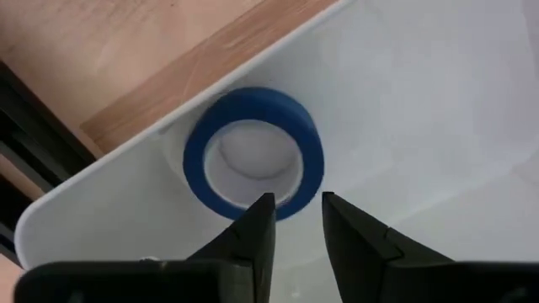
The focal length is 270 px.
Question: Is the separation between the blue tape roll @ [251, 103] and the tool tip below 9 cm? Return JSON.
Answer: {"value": true}

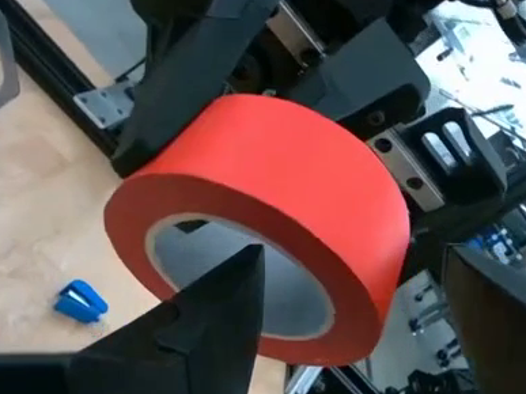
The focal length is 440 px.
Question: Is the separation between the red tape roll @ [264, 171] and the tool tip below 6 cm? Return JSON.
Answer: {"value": true}

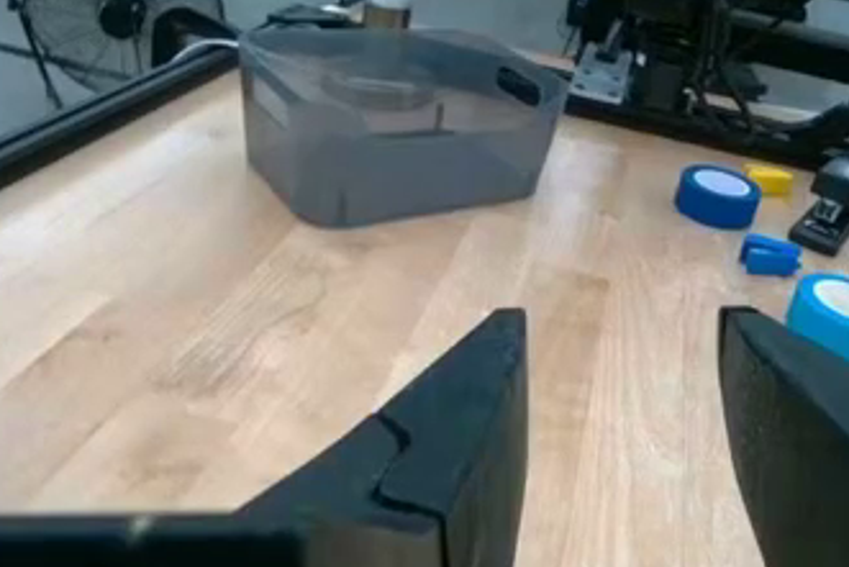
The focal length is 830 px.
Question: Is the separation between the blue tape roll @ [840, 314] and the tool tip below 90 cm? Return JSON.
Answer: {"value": true}

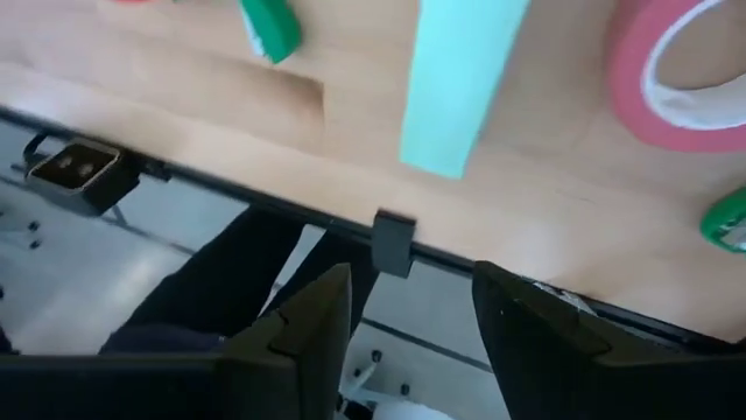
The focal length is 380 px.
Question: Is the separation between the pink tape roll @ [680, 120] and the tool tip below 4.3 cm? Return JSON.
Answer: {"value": false}

